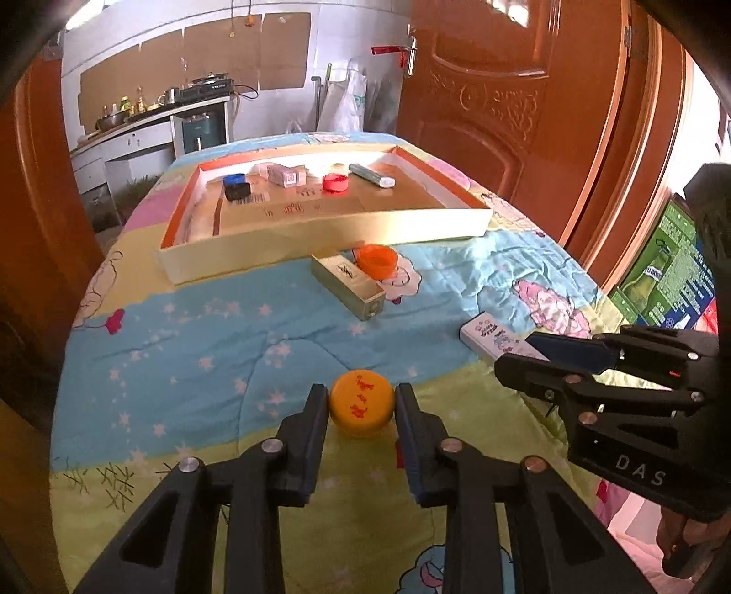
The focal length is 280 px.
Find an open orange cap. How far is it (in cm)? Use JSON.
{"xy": [376, 261], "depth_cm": 20.5}
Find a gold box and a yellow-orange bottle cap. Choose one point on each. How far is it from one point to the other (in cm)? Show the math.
Gold box: pixel (350, 286), depth ≈ 17.4 cm
Yellow-orange bottle cap: pixel (361, 408), depth ≈ 11.4 cm
Gap across the image ≈ 5.8 cm
Depth gap = 17.4 - 11.4 = 6.0 cm
Distance = √(gap across the image² + depth gap²) = √(5.8² + 6.0²) = 8.3 cm
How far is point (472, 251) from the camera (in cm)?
23.9
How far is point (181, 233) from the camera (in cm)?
21.0
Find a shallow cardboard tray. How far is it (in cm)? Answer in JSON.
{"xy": [320, 242], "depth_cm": 20.9}
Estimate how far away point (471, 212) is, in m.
0.236
